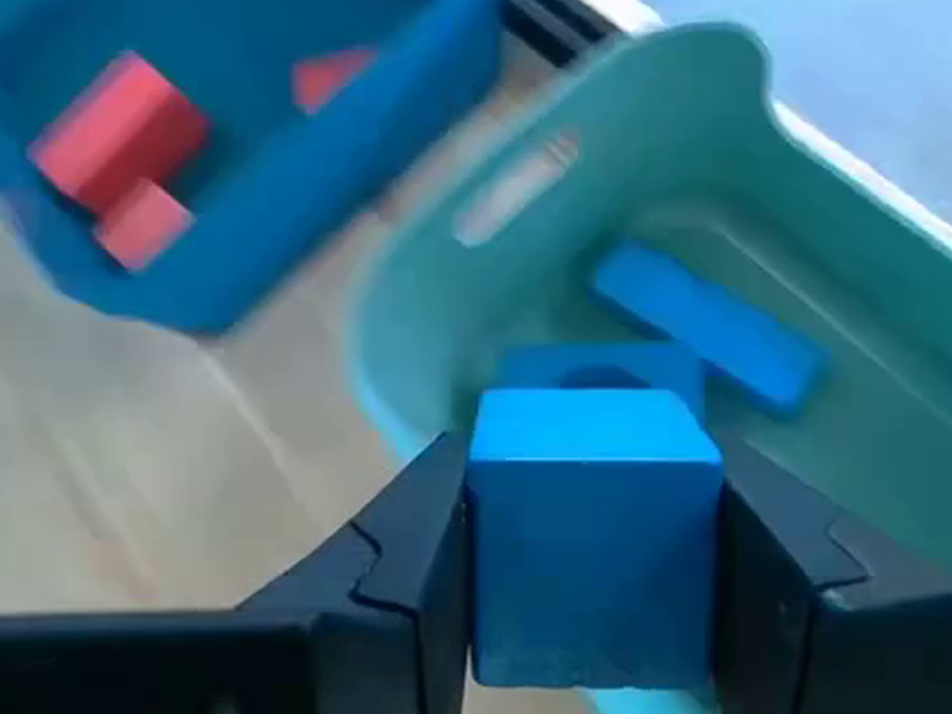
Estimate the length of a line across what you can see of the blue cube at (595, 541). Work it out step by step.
True size ≈ 4.1 cm
Edge pixels: (595, 391), (595, 685)
Size in the image = 685 - 391 = 294 px
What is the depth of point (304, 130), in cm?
23.4
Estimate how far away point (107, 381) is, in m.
0.292
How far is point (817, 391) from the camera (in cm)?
23.7
